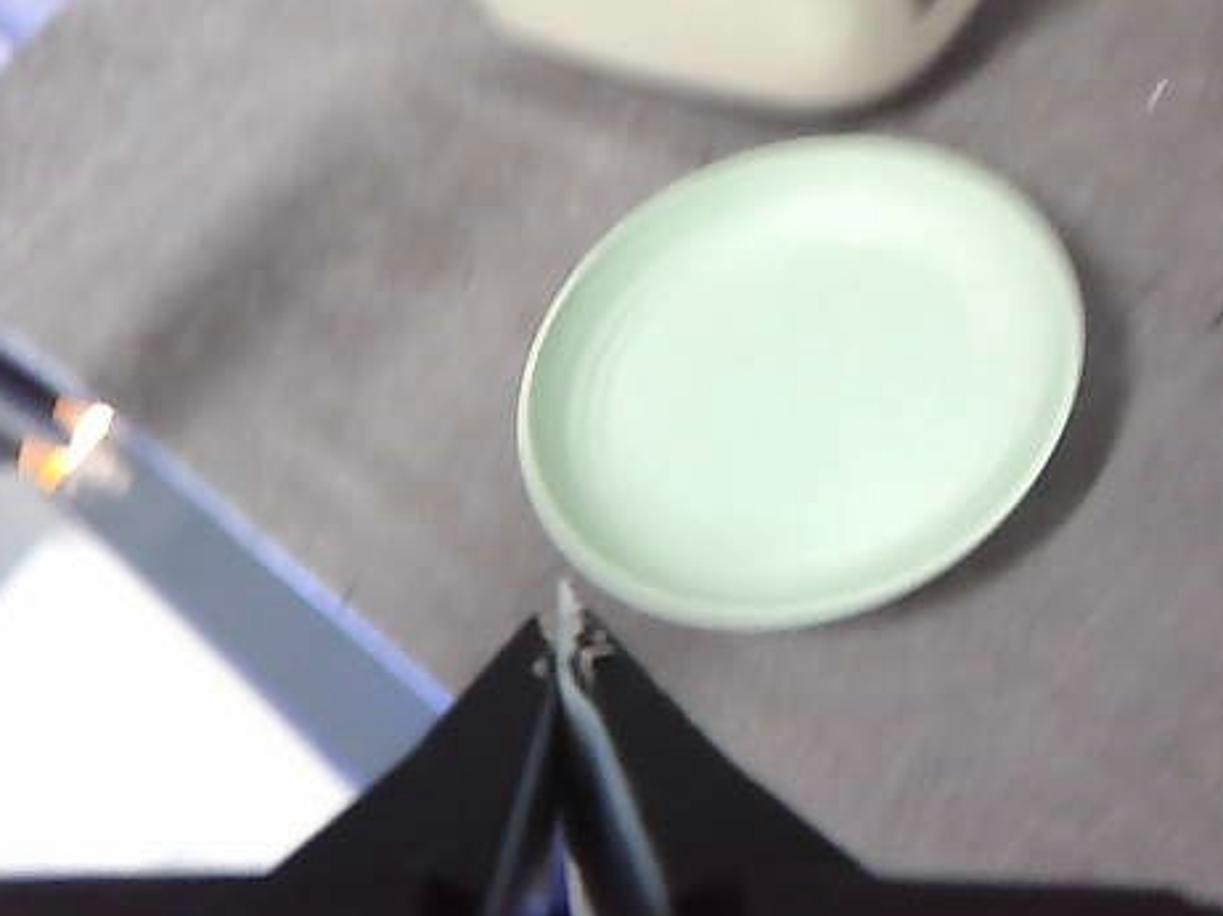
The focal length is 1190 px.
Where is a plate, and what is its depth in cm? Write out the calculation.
Pixel: (808, 379)
Endpoints: (537, 514), (1065, 250)
Size in pixels = sqrt((1065 - 537)^2 + (514 - 250)^2) = 590 px
True size ≈ 20.0 cm
Depth = focal length * true size / size in pixels = 1190 * 20.0 / 590 = 40.3 cm
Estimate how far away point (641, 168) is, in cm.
52.9
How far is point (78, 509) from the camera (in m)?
0.570
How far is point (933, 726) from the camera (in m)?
0.362
